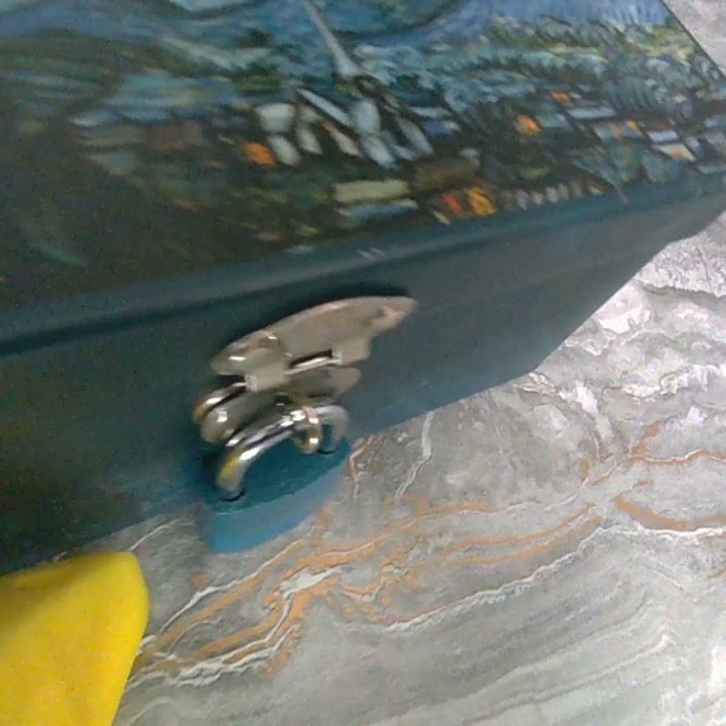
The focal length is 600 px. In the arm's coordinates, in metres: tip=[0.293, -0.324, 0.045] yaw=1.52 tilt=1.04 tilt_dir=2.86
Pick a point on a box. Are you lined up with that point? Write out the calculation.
Box: at (392, 182)
Where the gripper would land if lowered vertically: (385, 612)
Gap right in the picture ≈ -0.025 m
Gap up in the picture ≈ 0.031 m
Picture right, in the arm's axes = (cos(yaw), sin(yaw)) = (cos(1.52), sin(1.52)) = (0.051, 0.999)
Picture up, in the arm's axes = (-sin(yaw), cos(yaw)) = (-0.999, 0.051)
Move = gap right × picture right + gap up × picture up = -0.025 × (0.051, 0.999) + 0.031 × (-0.999, 0.051) = (-0.032, -0.023) m
Target = tip + move = (0.293, -0.324) + (-0.032, -0.023) = (0.261, -0.347) m
Length of the move = √((-0.032)² + (-0.023)²) = 0.039 m
Lined up (within 0.02 m)? 0.039 ≥ 0.02, so no
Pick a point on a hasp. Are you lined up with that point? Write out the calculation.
Hasp: at (307, 345)
Where the gripper would land if lowered vertically: (385, 612)
Gap right in the picture ≈ -0.029 m
Gap up in the picture ≈ 0.017 m
Picture right, in the arm's axes = (cos(yaw), sin(yaw)) = (cos(1.52), sin(1.52)) = (0.051, 0.999)
Picture up, in the arm's axes = (-sin(yaw), cos(yaw)) = (-0.999, 0.051)
Move = gap right × picture right + gap up × picture up = -0.029 × (0.051, 0.999) + 0.017 × (-0.999, 0.051) = (-0.018, -0.028) m
Target = tip + move = (0.293, -0.324) + (-0.018, -0.028) = (0.275, -0.352) m
Length of the move = √((-0.018)² + (-0.028)²) = 0.033 m
Lined up (within 0.02 m)? 0.033 ≥ 0.02, so no
